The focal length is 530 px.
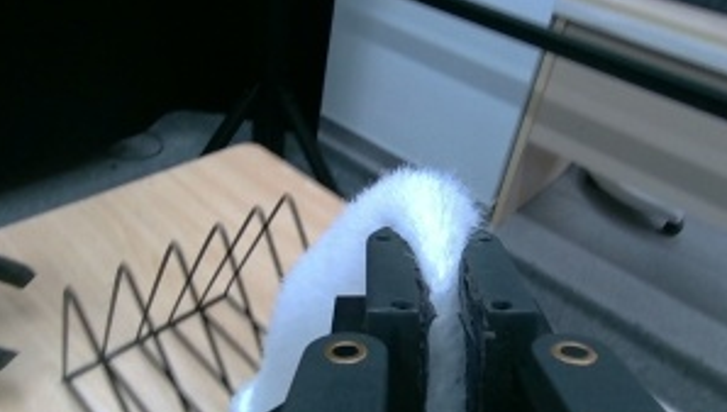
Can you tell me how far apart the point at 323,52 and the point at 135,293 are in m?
1.110

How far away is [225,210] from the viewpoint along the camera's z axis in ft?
2.129

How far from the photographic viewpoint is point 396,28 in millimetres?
1639

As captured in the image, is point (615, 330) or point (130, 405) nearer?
point (130, 405)

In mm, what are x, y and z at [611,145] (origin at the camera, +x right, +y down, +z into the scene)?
(648, -159, 1367)

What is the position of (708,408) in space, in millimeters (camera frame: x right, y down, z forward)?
(823, 482, 1199)

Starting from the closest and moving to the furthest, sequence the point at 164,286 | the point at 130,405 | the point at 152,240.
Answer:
the point at 130,405, the point at 164,286, the point at 152,240

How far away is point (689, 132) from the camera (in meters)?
1.228

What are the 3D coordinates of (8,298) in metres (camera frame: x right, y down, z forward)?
(-0.332, 0.087, 0.503)

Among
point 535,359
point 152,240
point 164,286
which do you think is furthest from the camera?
point 152,240

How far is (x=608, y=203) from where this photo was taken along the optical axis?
189.1cm

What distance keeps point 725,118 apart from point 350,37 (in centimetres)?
118.4

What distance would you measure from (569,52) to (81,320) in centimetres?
92.7

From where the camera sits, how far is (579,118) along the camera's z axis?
1396 millimetres

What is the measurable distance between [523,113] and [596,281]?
54.3cm

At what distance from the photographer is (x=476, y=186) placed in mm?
1676

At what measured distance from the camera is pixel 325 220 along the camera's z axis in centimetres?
65.3

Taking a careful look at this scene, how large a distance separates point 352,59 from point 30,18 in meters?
0.908

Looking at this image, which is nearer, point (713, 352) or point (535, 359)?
point (535, 359)

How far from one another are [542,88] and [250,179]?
39.53 inches

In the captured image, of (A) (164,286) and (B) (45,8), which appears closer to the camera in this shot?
(A) (164,286)

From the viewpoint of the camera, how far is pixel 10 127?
1.471 m

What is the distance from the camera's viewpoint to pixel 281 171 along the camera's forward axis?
0.733 meters
